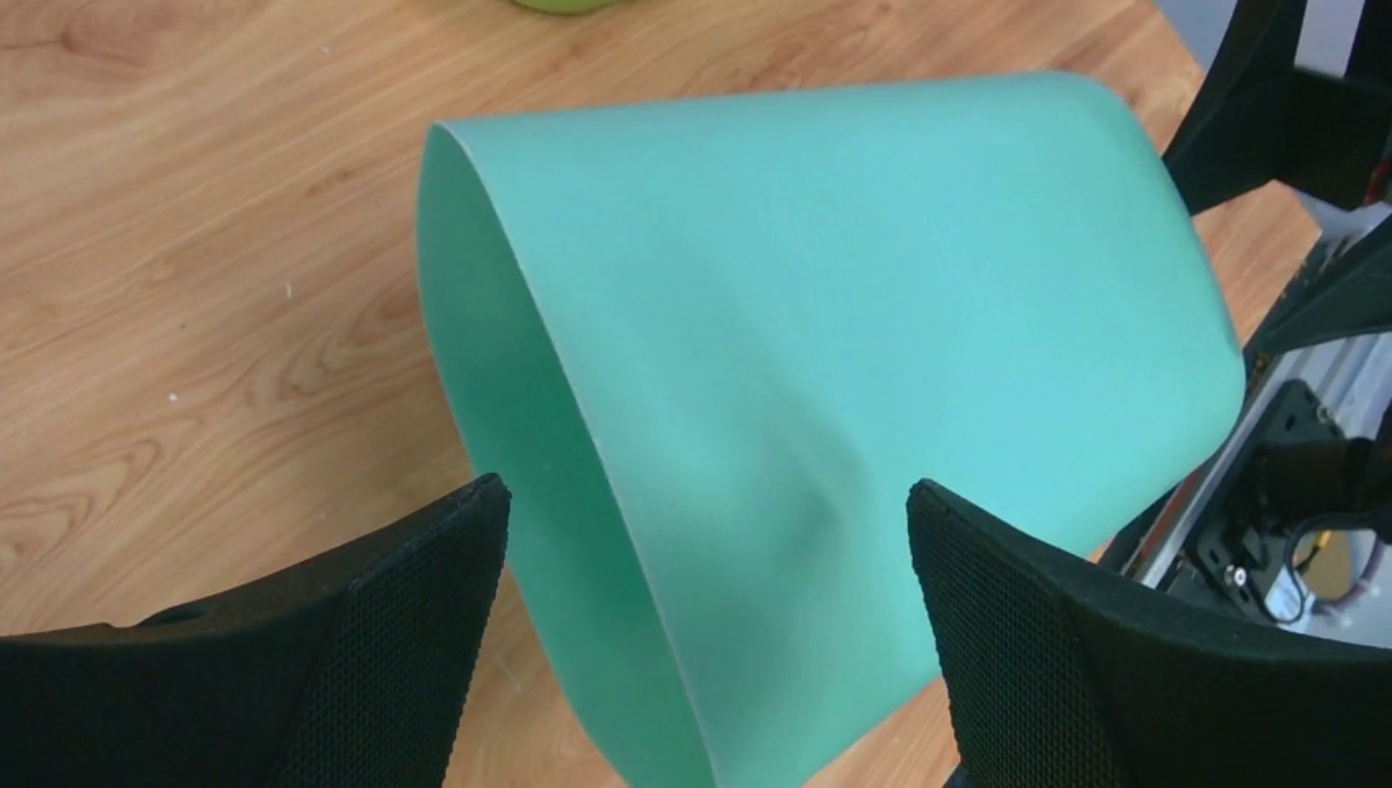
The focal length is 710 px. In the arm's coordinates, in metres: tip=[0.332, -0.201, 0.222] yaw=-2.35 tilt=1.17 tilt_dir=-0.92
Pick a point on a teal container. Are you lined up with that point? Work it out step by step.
Teal container: at (795, 299)
Spot straight below the gripper: (697, 492)
Gap right in the picture ≈ 0.025 m
Gap up in the picture ≈ 0.050 m
Picture right, in the arm's axes = (cos(yaw), sin(yaw)) = (cos(-2.35), sin(-2.35)) = (-0.703, -0.711)
Picture up, in the arm's axes = (-sin(yaw), cos(yaw)) = (0.711, -0.703)
Move = gap right * picture right + gap up * picture up = 0.025 * (-0.703, -0.711) + 0.050 * (0.711, -0.703) = (0.018, -0.053) m
Target = tip + move = (0.332, -0.201) + (0.018, -0.053) = (0.350, -0.254) m
Length of the move = sqrt(0.018^2 + (-0.053)^2) = 0.056 m
Lined up (within 0.02 m)? 0.056 >= 0.02, so no
